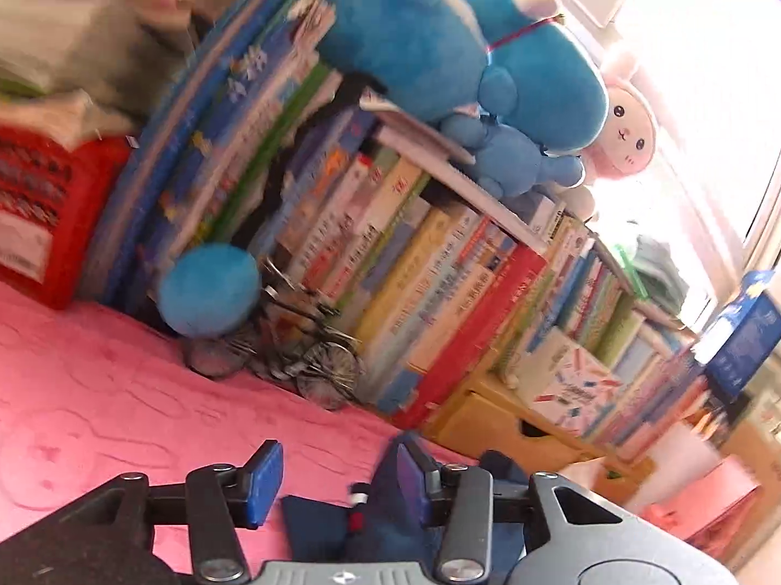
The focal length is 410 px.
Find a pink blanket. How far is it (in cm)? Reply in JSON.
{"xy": [29, 404], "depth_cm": 18.5}
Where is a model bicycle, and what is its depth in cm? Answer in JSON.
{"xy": [321, 361], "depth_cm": 36.9}
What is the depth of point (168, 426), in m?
0.24
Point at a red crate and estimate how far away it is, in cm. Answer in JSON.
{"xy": [20, 201], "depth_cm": 21.9}
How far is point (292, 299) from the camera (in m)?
0.35
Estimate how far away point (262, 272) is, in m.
0.33
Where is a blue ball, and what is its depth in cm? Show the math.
Location: (208, 293)
Edges: (177, 332), (244, 250)
Size in pixels = sqrt((244 - 177)**2 + (332 - 250)**2) = 106 px
Real size ~ 7.7 cm
Distance = focal length * real size / size in pixels = 410 * 7.7 / 106 = 29.8 cm
